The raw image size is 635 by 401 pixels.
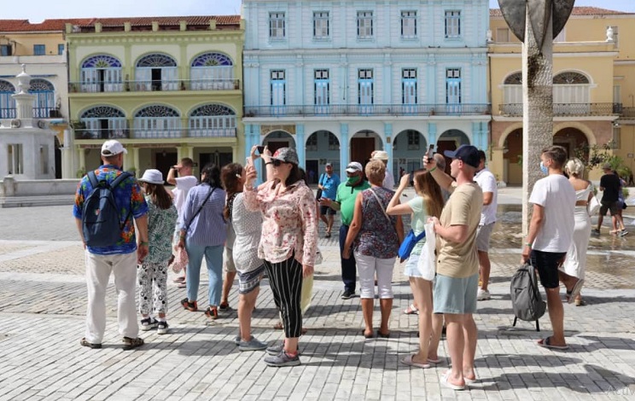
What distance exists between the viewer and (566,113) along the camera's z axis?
36.7 metres

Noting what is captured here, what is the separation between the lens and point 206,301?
24.0 feet

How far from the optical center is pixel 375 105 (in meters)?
37.4

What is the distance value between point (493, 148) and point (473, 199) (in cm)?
3435

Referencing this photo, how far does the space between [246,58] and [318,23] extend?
187 inches

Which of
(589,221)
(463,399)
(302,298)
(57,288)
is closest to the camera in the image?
(463,399)

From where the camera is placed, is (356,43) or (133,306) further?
(356,43)

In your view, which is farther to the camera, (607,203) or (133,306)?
(607,203)

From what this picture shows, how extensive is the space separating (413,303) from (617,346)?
2.12 metres

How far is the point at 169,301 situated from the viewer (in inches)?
290

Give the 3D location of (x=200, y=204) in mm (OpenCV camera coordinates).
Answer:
(-1206, 39, 6559)

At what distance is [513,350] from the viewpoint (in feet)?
17.4

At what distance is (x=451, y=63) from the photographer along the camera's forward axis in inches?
1469

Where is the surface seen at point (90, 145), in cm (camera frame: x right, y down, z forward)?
(-1345, -327, 3788)

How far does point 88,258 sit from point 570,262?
4348 millimetres

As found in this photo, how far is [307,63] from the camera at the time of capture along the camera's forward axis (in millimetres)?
37594

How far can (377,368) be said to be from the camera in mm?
4898

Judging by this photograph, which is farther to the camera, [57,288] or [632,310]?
[57,288]

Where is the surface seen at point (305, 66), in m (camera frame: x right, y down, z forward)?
(-0.68, -7.87, 37.62)

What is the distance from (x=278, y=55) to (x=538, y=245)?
111 feet

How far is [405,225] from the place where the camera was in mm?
15578

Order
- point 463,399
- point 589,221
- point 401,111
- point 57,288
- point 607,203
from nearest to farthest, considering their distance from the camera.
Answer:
point 463,399, point 589,221, point 57,288, point 607,203, point 401,111

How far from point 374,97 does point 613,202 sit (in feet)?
82.1
